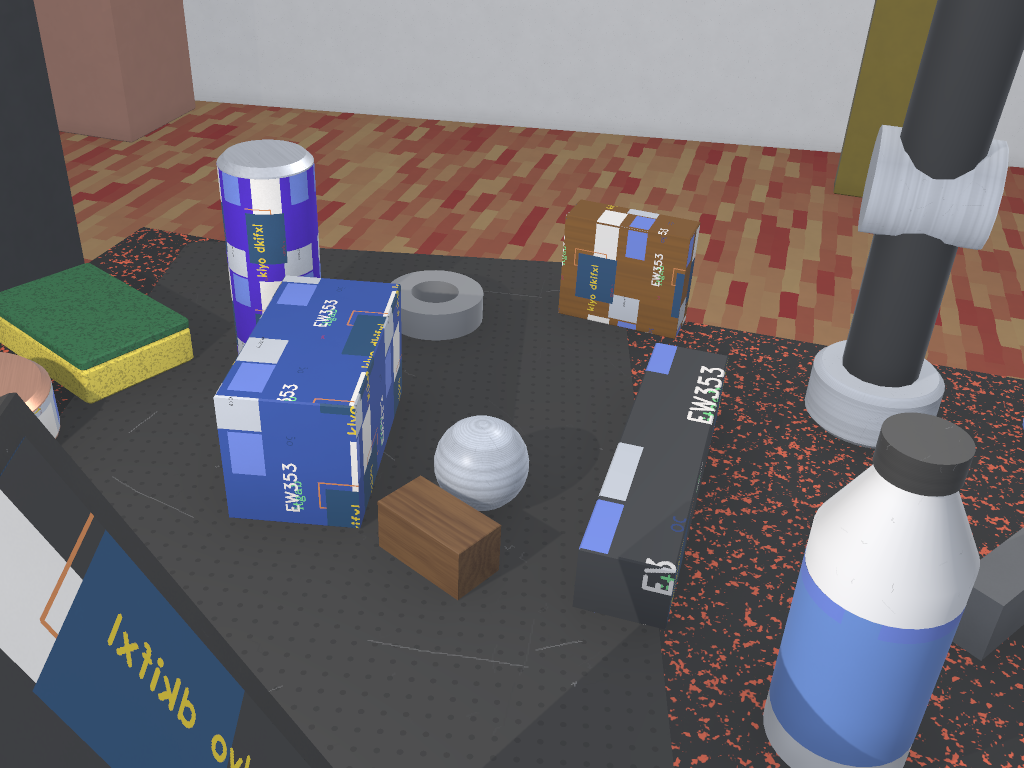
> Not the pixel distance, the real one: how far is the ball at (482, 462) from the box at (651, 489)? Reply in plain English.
The direct distance between the ball at (482, 462) and the box at (651, 489) works out to 0.082 m.
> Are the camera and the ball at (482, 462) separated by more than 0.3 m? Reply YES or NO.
YES
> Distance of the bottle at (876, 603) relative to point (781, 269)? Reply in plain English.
From point (781, 269) to the bottle at (876, 603) it is 2.335 m.
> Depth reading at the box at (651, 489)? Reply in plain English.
The distance from the camera to the box at (651, 489) comes out to 0.492 m.
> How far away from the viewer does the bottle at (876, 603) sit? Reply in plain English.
The distance from the camera to the bottle at (876, 603) is 0.348 m.
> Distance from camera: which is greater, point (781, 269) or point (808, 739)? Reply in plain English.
Of the two, point (781, 269) and point (808, 739), the farther is point (781, 269).
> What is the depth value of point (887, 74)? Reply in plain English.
The camera sees point (887, 74) at a depth of 2.833 m.
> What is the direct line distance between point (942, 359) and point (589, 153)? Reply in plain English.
The direct distance between point (942, 359) and point (589, 153) works out to 1.389 m.
